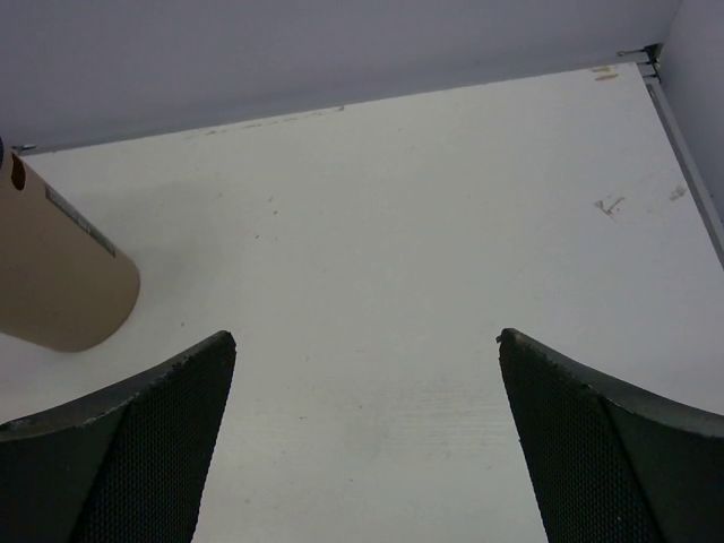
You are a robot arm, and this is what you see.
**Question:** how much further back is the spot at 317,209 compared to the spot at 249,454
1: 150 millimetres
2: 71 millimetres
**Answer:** 1

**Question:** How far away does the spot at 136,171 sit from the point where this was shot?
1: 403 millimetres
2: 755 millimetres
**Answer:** 2

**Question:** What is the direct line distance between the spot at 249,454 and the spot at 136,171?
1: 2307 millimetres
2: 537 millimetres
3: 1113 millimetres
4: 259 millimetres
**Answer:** 2

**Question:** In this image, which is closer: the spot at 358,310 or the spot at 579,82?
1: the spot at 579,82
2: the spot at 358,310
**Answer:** 2

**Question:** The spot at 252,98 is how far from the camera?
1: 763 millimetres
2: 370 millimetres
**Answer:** 1

